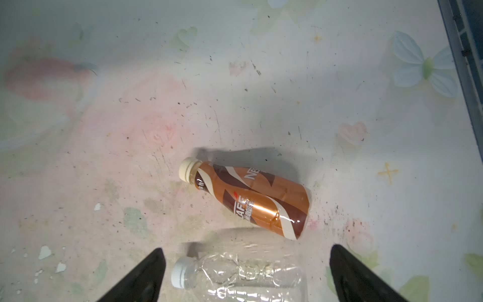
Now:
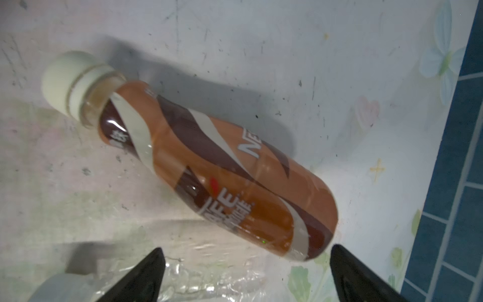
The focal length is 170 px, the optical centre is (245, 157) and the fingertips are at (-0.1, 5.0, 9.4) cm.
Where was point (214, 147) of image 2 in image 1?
[234, 179]
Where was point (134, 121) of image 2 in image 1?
[205, 177]
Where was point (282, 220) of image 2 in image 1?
[270, 207]
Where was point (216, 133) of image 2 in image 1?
[235, 173]
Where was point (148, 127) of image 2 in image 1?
[210, 178]
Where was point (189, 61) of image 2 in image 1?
[226, 145]
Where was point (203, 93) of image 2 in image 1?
[234, 157]
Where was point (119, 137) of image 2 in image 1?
[201, 184]
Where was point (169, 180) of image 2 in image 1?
[220, 198]
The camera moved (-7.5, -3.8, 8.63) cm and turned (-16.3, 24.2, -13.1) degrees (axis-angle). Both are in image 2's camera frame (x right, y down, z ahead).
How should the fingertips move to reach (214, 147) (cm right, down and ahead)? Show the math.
Same point in image 1: (234, 179)
Lens distortion: small
Without the rotation = (234, 179) rotated by (16.3, -24.2, 13.1) degrees = (155, 117)
Shift in x = 155 - 214 = -59 px
Pixels from centre = 155 - 245 = -90 px
Depth = (focal length × move right - pixels from centre × move ahead) / shift = (170 × (-7.5) - (-90) × 8.63) / (-59) = (-1275 - (-776.7)) / (-59) = -498.3 / (-59) = 8.4 cm
Right of the camera = (x - centre x) × depth / focal length = (214 - 245) × 8.4 / 170 = -1.5 cm
Down from the camera = (y - centre y) × depth / focal length = (147 - 157) × 8.4 / 170 = -0.5 cm
From the fingertips = (right, down, depth) - fingertips = (-1.5, -0.5, 8.4) - (-0.1, 5.0, 9.4) = (-1.4, -5.5, -1.0) cm
Between the fingers? no
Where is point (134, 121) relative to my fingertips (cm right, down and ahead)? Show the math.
Same point in image 1: (205, 177)
Lens distortion: small
Without the rotation = (205, 177) rotated by (16.3, -24.2, 13.1) degrees = (115, 105)
Shift in x = 115 - 134 = -19 px
Pixels from centre = 115 - 245 = -130 px
Depth = (focal length × move right - pixels from centre × move ahead) / shift = (170 × (-7.5) - (-130) × 8.63) / (-19) = (-1275 - (-1121.9)) / (-19) = -153.1 / (-19) = 8.1 cm
Right of the camera = (x - centre x) × depth / focal length = (134 - 245) × 8.1 / 170 = -5.3 cm
Down from the camera = (y - centre y) × depth / focal length = (121 - 157) × 8.1 / 170 = -1.7 cm
From the fingertips = (right, down, depth) - fingertips = (-5.3, -1.7, 8.1) - (-0.1, 5.0, 9.4) = (-5.2, -6.7, -1.3) cm
Between the fingers? no
